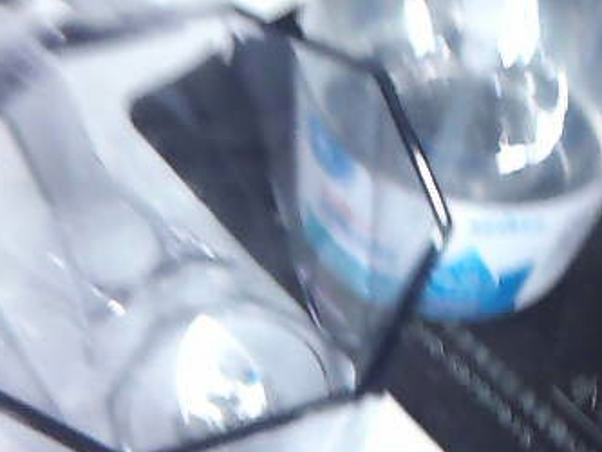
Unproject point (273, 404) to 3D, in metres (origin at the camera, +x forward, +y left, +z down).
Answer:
(0.218, 0.007, 0.046)

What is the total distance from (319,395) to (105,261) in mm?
71

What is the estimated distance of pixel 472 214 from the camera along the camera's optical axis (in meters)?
0.18

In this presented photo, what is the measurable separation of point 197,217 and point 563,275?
0.11 m

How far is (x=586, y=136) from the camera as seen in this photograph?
16.8 centimetres

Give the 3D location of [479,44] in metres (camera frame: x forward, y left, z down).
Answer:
(0.160, -0.035, -0.036)

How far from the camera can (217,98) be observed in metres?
0.27

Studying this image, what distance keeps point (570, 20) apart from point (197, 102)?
138mm

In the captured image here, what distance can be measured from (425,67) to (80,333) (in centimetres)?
12.0

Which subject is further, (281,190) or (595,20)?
(281,190)

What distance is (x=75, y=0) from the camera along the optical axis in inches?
11.23

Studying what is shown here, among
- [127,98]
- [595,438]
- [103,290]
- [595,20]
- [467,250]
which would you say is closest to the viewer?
[595,20]

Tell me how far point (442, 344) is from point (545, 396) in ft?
0.10

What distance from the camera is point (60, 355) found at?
0.22m

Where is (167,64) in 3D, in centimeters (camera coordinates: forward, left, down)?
(27.3, 4.2, -5.2)

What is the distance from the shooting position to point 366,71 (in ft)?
0.55

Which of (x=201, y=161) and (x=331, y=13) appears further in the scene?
(x=201, y=161)

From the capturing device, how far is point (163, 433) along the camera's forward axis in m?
0.21

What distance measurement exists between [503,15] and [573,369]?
0.361ft

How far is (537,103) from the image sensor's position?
163 millimetres

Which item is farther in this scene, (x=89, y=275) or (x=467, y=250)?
(x=89, y=275)

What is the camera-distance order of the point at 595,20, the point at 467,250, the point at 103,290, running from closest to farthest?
the point at 595,20
the point at 467,250
the point at 103,290

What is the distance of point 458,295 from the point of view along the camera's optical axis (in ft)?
0.68
